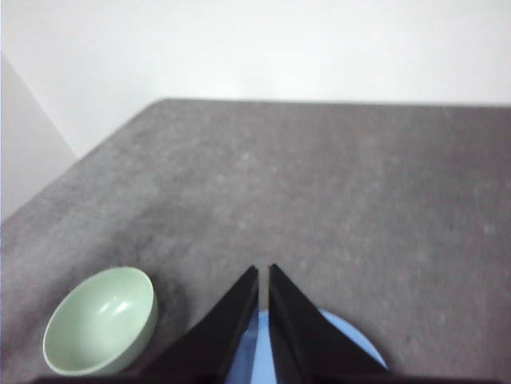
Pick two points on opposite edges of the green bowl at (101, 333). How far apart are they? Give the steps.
Real size ≈ 13.9 cm
Edge pixels: (46, 325), (156, 317)
Size in the image = √((156 − 46)² + (325 − 317)²) = 110 px
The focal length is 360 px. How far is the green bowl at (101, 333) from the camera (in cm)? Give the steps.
Depth = focal length × real size ÷ size in the image = 360 × 13.9 ÷ 110 = 45.5 cm
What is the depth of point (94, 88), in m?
1.154
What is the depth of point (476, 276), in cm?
41.8
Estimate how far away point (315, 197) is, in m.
0.597
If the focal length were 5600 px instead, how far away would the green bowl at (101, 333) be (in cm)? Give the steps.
Depth = focal length × real size ÷ size in the image = 5600 × 13.9 ÷ 110 = 707.6 cm
